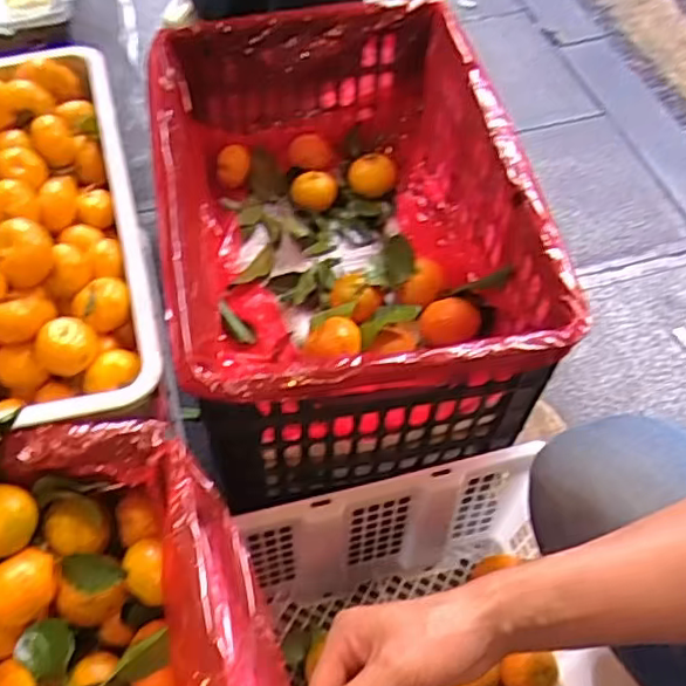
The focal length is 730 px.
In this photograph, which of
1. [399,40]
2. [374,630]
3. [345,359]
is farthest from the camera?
[399,40]

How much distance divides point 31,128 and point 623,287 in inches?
31.08

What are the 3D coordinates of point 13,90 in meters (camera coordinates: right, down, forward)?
(-0.328, -0.248, 0.723)

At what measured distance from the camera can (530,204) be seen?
26.99 inches

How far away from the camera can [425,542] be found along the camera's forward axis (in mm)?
797

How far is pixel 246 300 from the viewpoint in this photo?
84.8 cm

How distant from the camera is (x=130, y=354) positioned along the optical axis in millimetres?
613

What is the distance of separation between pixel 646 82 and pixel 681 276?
0.628 metres

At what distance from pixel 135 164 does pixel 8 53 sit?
0.266 m

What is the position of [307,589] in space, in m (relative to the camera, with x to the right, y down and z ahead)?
(-0.040, 0.269, 0.768)

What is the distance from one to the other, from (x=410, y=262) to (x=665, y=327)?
16.55 inches

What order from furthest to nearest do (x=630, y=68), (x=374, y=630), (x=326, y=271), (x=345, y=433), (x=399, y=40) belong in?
(x=630, y=68), (x=399, y=40), (x=326, y=271), (x=345, y=433), (x=374, y=630)

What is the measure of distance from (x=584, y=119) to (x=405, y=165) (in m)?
0.509

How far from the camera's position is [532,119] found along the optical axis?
1308 mm

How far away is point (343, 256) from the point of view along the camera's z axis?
0.875 m

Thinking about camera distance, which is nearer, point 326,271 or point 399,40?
point 326,271

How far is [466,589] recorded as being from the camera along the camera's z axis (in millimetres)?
428

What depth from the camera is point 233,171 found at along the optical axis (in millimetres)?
962

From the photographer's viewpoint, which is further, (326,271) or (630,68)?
(630,68)

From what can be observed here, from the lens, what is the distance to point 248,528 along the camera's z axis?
0.647 meters

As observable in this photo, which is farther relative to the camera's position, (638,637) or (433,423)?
(433,423)

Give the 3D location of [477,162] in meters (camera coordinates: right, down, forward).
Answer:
(0.139, -0.189, 0.812)

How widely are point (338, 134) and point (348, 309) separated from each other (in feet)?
1.033
